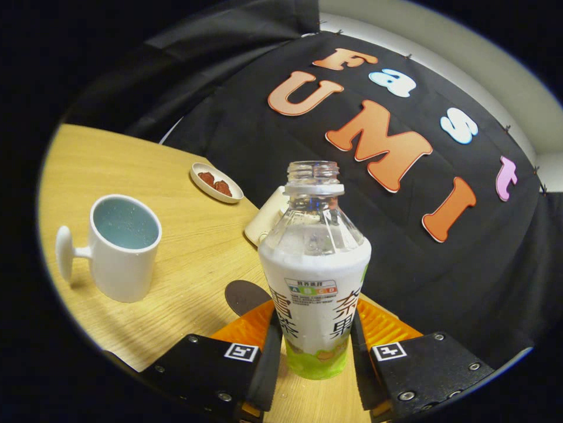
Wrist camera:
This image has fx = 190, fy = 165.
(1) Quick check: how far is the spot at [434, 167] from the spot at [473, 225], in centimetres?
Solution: 32.3 cm
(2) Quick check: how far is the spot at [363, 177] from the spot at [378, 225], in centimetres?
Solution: 19.0 cm
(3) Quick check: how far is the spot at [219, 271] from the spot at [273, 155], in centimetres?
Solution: 53.8 cm
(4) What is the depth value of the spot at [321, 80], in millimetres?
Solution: 615 mm
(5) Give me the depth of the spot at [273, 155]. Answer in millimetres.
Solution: 673 mm
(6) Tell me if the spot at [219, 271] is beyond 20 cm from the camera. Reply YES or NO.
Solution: YES
